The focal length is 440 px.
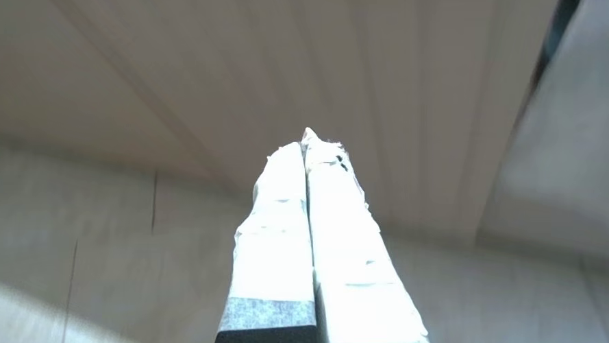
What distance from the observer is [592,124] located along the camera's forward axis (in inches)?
15.64

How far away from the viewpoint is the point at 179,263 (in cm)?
85.2

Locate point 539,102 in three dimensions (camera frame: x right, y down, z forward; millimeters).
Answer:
(202, -59, 397)

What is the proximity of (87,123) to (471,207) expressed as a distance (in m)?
0.631

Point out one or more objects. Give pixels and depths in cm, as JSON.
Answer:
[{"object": "ribbed door", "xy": [253, 46], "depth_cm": 40.3}]

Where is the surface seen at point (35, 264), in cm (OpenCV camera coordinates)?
(-59.6, 20.6, 92.7)

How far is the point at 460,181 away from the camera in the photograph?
52.6 cm

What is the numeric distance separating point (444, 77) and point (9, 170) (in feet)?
3.714

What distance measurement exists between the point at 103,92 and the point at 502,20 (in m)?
0.512

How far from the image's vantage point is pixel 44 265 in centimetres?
92.1

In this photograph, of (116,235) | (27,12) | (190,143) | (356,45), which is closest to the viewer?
(356,45)

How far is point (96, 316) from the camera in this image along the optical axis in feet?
2.753

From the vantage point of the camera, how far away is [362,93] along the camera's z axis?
422 millimetres

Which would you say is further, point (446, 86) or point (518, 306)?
point (518, 306)

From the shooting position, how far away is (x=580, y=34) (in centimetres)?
34.6

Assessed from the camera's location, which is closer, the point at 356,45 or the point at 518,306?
the point at 356,45

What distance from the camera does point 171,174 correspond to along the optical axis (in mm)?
876

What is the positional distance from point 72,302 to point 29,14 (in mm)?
619
